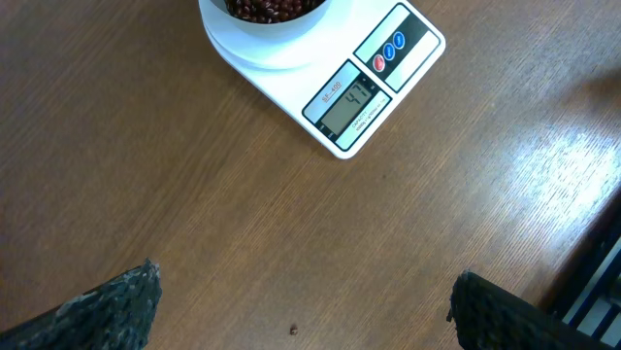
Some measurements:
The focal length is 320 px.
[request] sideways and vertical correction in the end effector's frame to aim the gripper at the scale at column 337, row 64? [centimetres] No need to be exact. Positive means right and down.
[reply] [2, -4]
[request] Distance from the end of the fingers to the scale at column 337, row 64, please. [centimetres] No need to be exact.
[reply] 24
